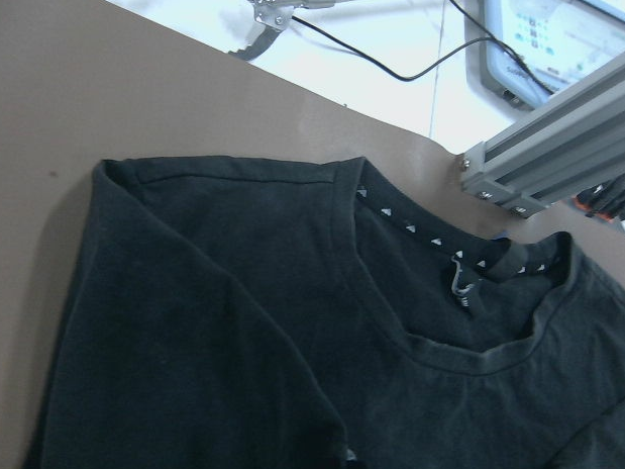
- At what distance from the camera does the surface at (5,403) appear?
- I'd say 201 millimeters.
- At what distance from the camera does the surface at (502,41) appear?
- I'd say 553 millimeters.
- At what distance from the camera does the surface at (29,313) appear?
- I'd say 215 millimeters.
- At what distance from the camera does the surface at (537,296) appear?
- I'd say 341 millimeters.
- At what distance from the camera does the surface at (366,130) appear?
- I'd say 328 millimeters.
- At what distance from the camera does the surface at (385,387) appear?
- I'd say 273 millimeters.
